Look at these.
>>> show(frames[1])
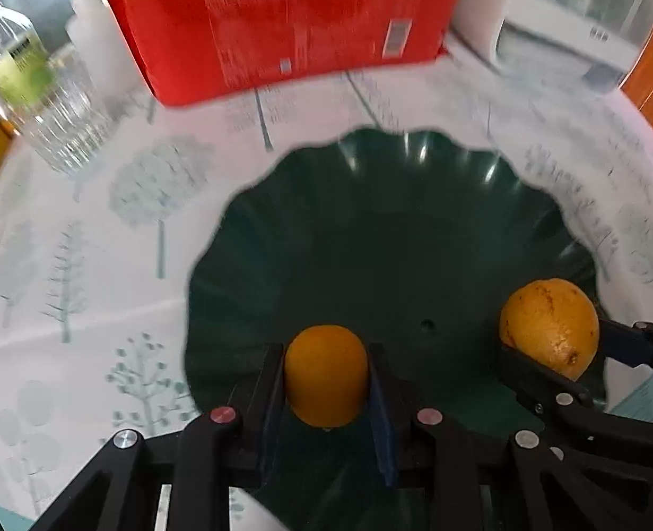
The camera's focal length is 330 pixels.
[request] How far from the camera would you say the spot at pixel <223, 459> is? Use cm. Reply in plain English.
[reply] The spot at pixel <223, 459> sits about 6.3 cm away.
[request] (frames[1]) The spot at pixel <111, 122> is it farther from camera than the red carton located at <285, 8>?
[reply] yes
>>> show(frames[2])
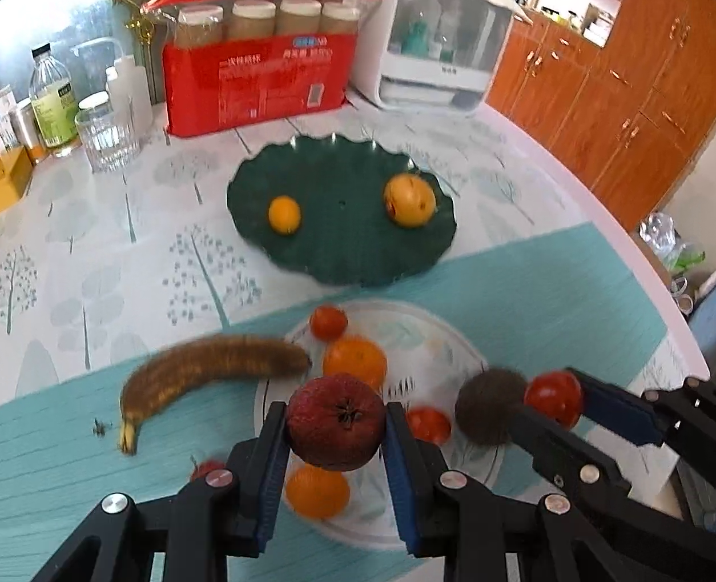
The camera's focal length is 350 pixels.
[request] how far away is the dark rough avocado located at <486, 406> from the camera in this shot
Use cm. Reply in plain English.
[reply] 22.0 cm or so.
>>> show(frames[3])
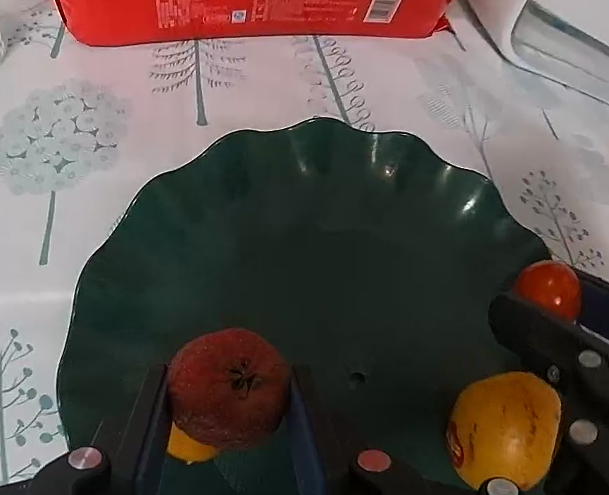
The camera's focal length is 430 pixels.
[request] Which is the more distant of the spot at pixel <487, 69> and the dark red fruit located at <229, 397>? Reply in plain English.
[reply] The spot at pixel <487, 69> sits farther back.
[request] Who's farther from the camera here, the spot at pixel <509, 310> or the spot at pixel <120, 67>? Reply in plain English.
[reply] The spot at pixel <120, 67>, by depth.
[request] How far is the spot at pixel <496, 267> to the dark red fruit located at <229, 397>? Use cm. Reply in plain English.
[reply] 16.7 cm
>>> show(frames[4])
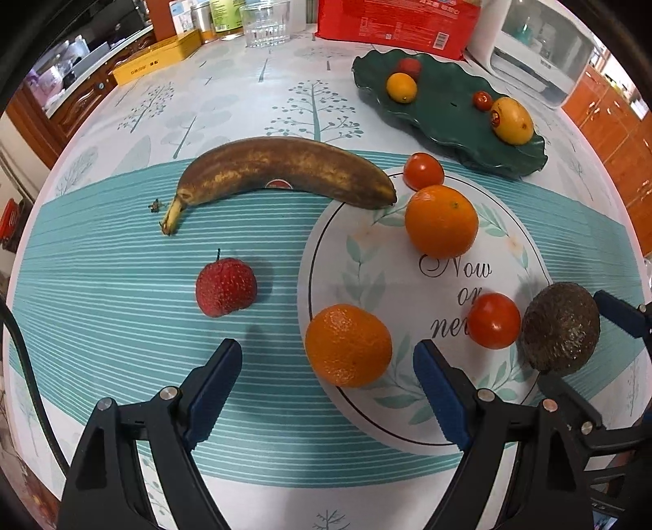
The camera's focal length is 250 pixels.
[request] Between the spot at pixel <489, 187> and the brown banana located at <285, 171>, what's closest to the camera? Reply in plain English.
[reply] That would be the brown banana located at <285, 171>.
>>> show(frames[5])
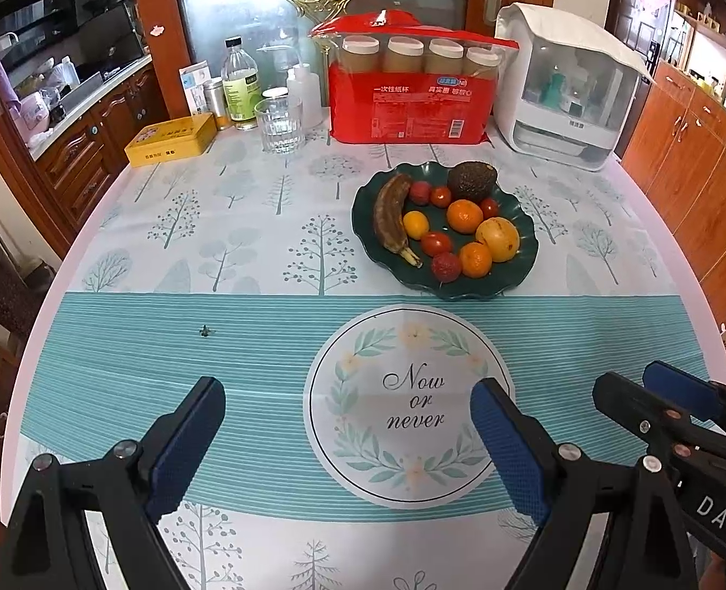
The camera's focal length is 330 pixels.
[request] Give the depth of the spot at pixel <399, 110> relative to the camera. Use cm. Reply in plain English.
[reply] It's about 48.0 cm away.
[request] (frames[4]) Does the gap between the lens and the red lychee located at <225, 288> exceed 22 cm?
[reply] no
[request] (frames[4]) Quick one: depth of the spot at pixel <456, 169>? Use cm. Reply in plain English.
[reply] I'd estimate 18.0 cm.
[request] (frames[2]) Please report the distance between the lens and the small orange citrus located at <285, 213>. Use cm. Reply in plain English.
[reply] 31.9 cm, roughly.
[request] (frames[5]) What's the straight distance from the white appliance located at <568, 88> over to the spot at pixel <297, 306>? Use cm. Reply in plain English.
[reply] About 59.9 cm.
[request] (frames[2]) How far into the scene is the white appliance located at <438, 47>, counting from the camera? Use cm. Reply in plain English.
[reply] About 48.6 cm from the camera.
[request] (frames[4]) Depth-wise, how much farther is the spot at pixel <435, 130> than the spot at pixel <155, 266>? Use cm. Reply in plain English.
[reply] Just about 4.2 cm.
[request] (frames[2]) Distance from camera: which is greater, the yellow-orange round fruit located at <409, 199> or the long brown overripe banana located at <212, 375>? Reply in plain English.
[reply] Looks like the yellow-orange round fruit.
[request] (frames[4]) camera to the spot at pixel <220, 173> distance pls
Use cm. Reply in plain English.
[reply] Estimated at 13.7 cm.
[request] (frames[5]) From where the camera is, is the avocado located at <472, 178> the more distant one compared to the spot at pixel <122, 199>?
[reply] no
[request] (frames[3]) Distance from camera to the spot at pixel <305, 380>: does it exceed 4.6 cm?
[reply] yes
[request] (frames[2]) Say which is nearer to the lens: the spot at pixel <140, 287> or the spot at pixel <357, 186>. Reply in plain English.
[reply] It's the spot at pixel <140, 287>.
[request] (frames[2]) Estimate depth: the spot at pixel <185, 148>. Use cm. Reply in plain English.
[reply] Close to 41.3 cm.
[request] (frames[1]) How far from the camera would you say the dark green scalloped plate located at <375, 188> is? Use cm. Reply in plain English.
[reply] It's about 19.2 cm away.
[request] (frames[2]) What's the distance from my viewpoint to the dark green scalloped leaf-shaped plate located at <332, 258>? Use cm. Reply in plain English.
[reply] I'd say 32.3 cm.
